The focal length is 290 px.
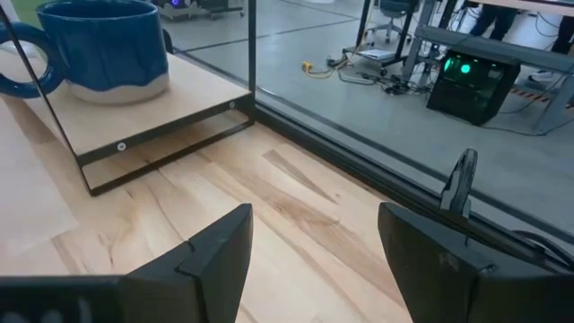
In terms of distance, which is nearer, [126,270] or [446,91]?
[126,270]

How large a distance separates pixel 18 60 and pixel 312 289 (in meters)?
0.330

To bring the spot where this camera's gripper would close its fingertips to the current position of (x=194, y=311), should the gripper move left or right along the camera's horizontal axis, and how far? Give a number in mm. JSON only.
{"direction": "left", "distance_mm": 29}

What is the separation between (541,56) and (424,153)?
116.6cm

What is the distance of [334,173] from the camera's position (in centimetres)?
31.7

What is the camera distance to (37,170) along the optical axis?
0.286m

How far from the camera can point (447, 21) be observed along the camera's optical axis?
2610 mm

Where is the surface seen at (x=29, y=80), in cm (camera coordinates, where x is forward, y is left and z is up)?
(27.6, 24.8, 7.9)

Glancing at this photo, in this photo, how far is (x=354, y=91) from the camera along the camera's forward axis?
8.873 ft

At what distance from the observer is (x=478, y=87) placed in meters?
2.261

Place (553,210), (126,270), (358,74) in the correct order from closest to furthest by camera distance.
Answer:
(126,270), (553,210), (358,74)

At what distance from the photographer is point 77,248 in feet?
0.723

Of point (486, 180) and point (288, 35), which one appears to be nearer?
point (486, 180)

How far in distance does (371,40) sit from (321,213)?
3.671 meters

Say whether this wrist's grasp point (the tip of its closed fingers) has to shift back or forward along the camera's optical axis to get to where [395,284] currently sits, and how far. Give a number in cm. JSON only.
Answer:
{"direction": "forward", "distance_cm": 10.7}

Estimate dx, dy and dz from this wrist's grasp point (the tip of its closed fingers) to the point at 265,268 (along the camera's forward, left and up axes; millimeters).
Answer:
(110, 28, -61)

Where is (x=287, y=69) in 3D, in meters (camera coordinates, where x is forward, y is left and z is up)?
(3.010, 0.003, 0.963)

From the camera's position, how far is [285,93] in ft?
8.423

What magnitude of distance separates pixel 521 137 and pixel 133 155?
9.166 ft

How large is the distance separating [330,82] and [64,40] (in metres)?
2.730

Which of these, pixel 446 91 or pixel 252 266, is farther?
pixel 446 91

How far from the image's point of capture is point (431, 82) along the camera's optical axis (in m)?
2.779

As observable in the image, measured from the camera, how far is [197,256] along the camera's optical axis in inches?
2.62

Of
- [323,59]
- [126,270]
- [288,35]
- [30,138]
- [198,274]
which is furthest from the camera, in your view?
[288,35]

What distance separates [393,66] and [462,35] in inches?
33.37

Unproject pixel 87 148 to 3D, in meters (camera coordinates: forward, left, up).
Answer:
(0.249, 0.173, 0.012)

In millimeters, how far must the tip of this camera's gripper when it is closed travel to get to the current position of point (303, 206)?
167
